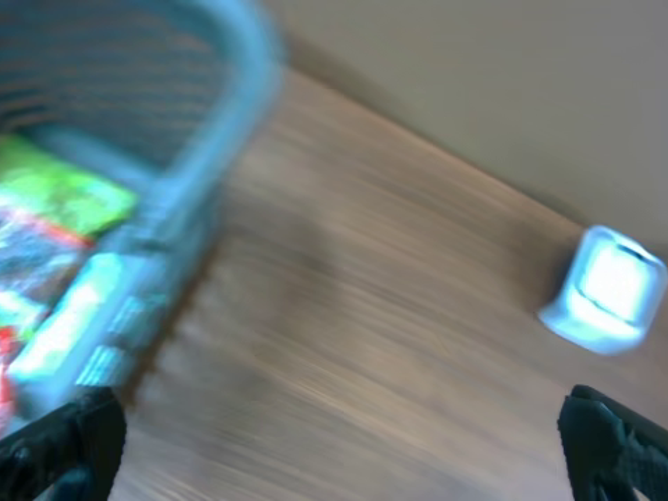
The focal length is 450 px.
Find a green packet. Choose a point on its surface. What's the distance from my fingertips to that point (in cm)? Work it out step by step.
Where the fingertips would meet: at (340, 412), depth ≈ 9.5 cm
Green packet: at (73, 196), depth ≈ 44.3 cm
Forward = object depth - fingertip depth = 44.3 - 9.5 = 34.8 cm
Right of the fingertips ≈ -26.8 cm
Down from the fingertips ≈ -8.8 cm
Distance = √(forward² + right² + down²) = √(34.8² + (-26.8)² + (-8.8)²) = 44.8 cm
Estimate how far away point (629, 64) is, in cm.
43.4
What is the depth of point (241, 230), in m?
0.533
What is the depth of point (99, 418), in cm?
8.7
